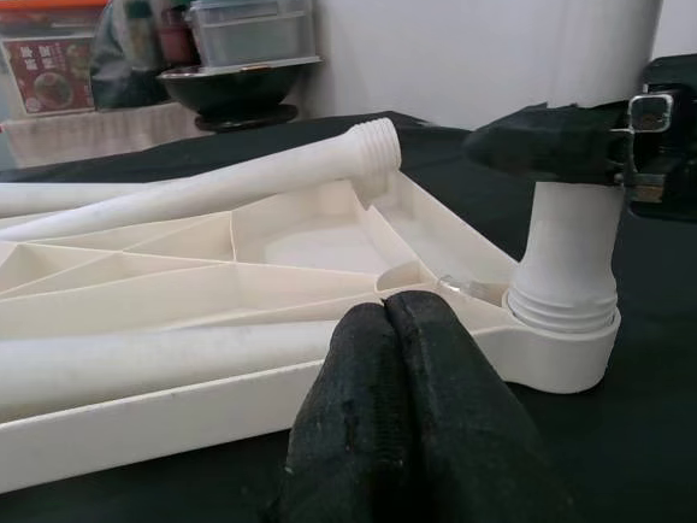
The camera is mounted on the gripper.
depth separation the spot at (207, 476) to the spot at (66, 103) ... 1.061 m.
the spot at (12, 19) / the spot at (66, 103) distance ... 0.196 m.
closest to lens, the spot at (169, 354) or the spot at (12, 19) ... The spot at (169, 354).
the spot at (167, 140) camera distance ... 1.337 m.
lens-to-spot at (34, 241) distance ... 0.329 m.
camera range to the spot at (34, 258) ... 0.310 m.
